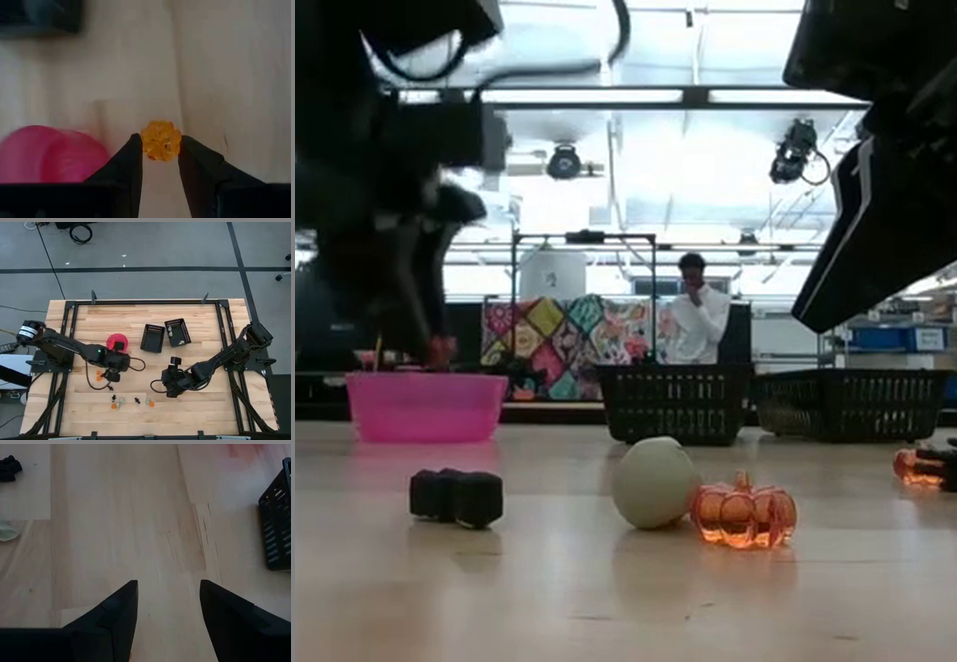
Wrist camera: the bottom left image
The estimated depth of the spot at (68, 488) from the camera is 0.188 meters.
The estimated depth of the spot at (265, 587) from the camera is 0.199 meters.
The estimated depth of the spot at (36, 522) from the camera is 0.171 meters.
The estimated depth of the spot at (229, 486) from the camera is 0.231 meters.
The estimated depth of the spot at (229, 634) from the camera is 0.074 meters.
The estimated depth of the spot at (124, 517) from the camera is 0.191 meters.
